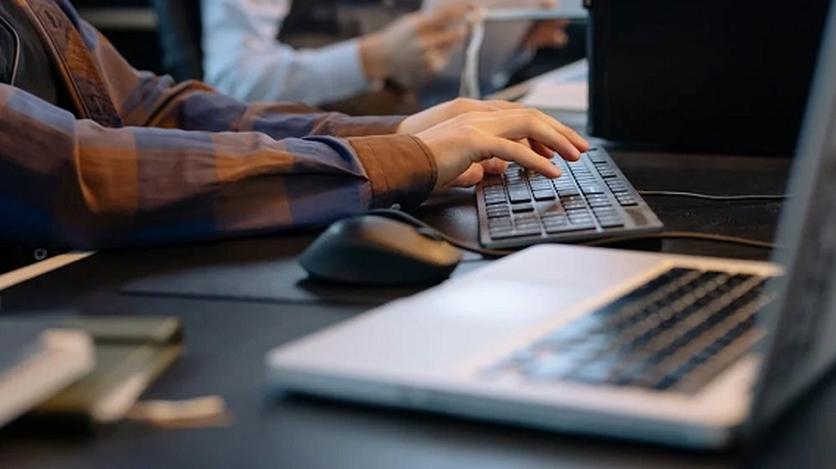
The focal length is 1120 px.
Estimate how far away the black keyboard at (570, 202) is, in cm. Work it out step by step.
Edge pixels: (478, 240), (660, 219)
Real size ~ 14.6 cm
Apparent size = sqrt((660 - 478)**2 + (240 - 219)**2) = 183 px
Depth = focal length * real size / apparent size = 1120 * 14.6 / 183 = 89.4 cm
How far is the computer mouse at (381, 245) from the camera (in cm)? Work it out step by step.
Edge pixels: (300, 255), (463, 255)
Real size ~ 10.3 cm
Apparent size = 463 - 300 = 163 px
Depth = focal length * real size / apparent size = 1120 * 10.3 / 163 = 70.8 cm
